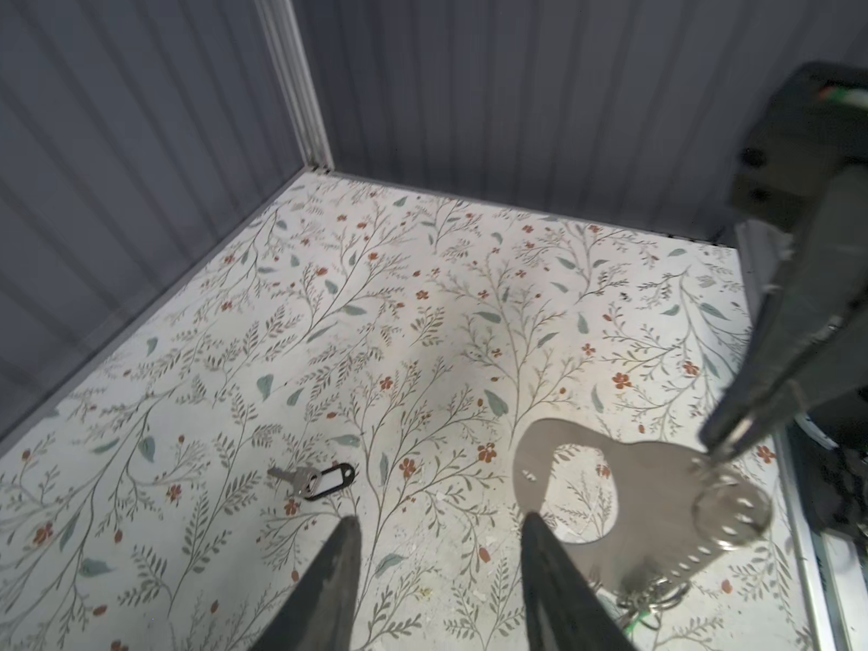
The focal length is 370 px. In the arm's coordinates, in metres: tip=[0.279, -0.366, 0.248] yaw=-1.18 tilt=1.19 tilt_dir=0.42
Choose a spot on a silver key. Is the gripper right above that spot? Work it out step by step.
Silver key: at (305, 476)
Going straight down, the gripper lands at: (456, 626)
Gap right in the picture ≈ -0.135 m
Gap up in the picture ≈ 0.104 m
Picture right, in the arm's axes = (cos(yaw), sin(yaw)) = (cos(-1.18), sin(-1.18)) = (0.381, -0.925)
Picture up, in the arm's axes = (-sin(yaw), cos(yaw)) = (0.925, 0.381)
Move = gap right * picture right + gap up * picture up = -0.135 * (0.381, -0.925) + 0.104 * (0.925, 0.381) = (0.045, 0.164) m
Target = tip + move = (0.279, -0.366) + (0.045, 0.164) = (0.324, -0.202) m
Length of the move = sqrt(0.045^2 + 0.164^2) = 0.170 m
Lined up (within 0.02 m)? 0.170 >= 0.02, so no
